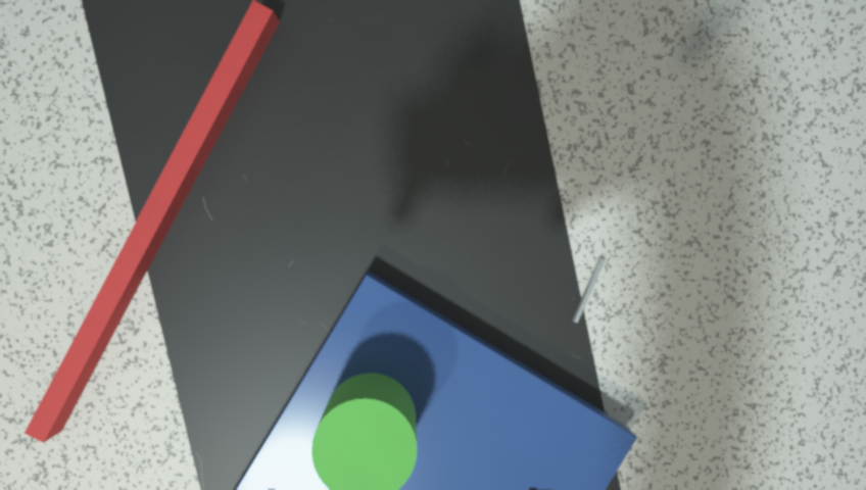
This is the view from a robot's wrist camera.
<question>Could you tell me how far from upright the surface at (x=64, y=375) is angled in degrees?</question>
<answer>90°</answer>
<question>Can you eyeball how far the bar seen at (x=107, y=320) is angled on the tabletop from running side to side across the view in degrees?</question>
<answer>62°</answer>
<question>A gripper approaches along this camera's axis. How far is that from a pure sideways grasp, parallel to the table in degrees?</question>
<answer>87°</answer>
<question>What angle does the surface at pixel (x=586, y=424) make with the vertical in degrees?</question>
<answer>90°</answer>
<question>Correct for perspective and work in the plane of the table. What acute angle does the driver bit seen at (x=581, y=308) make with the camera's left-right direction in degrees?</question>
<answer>67°</answer>
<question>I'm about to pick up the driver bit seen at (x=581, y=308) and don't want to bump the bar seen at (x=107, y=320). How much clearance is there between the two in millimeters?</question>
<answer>190 mm</answer>
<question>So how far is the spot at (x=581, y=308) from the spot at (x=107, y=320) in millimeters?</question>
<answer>223 mm</answer>
